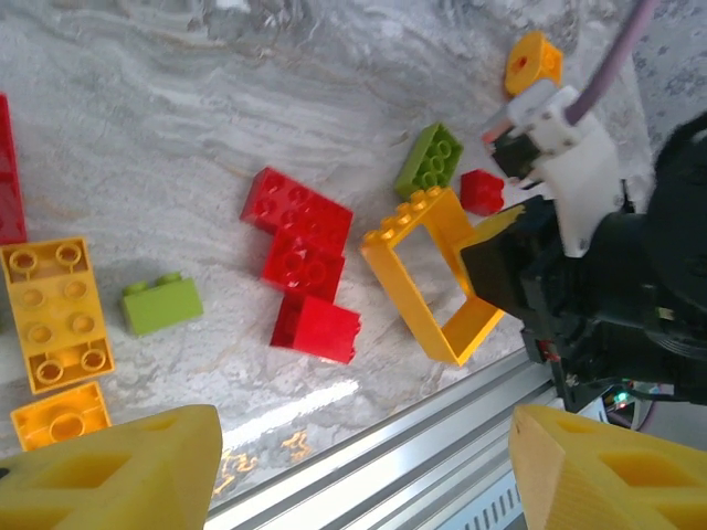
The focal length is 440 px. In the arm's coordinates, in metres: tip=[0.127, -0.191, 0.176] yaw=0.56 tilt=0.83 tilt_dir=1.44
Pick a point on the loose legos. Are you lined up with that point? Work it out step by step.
Loose legos: at (304, 237)
Where the gripper would land if lowered vertically: (185, 372)
Gap right in the picture ≈ 0.059 m
Gap up in the picture ≈ 0.077 m
Picture right, in the arm's axes = (cos(yaw), sin(yaw)) = (cos(0.56), sin(0.56)) = (0.847, 0.531)
Picture up, in the arm's axes = (-sin(yaw), cos(yaw)) = (-0.531, 0.847)
Move = gap right * picture right + gap up * picture up = 0.059 * (0.847, 0.531) + 0.077 * (-0.531, 0.847) = (0.009, 0.097) m
New position = tip + move = (0.127, -0.191) + (0.009, 0.097) = (0.136, -0.094) m
Length of the move = sqrt(0.009^2 + 0.097^2) = 0.097 m
Lined up (within 0.02 m)? 0.097 >= 0.02, so no
